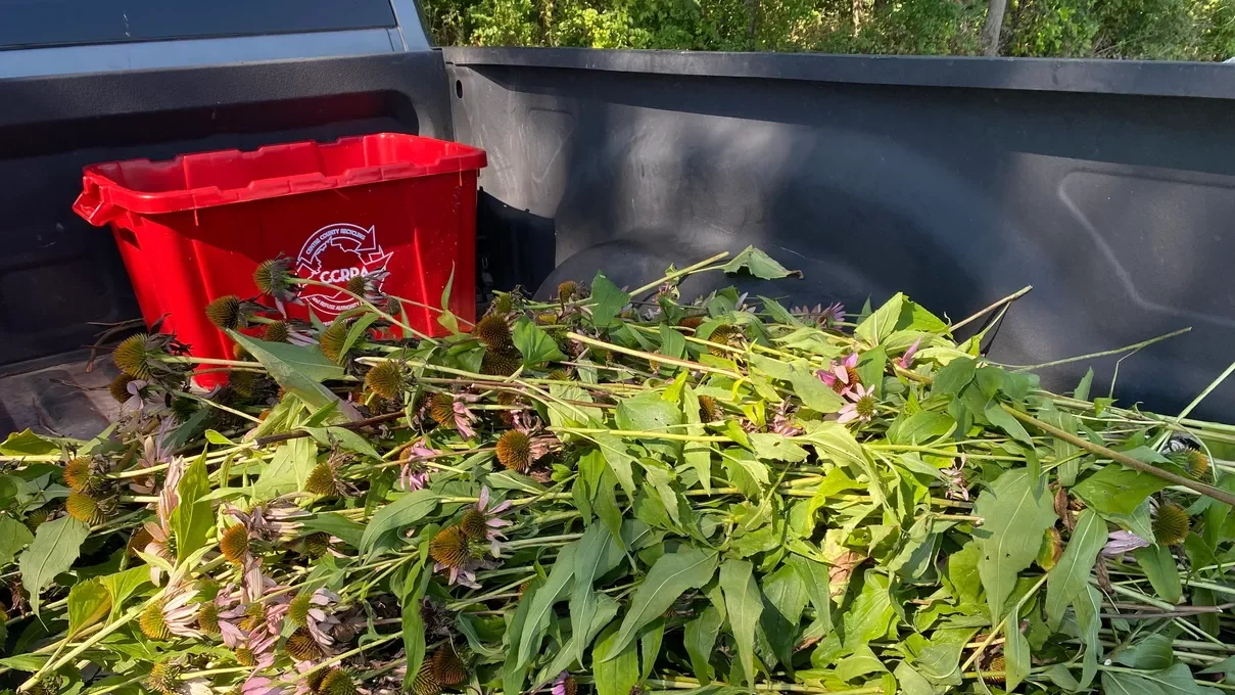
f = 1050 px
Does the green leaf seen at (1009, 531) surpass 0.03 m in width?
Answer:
Yes
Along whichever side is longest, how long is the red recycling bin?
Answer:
~0.50 m
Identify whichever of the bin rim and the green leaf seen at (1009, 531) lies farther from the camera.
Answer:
The bin rim
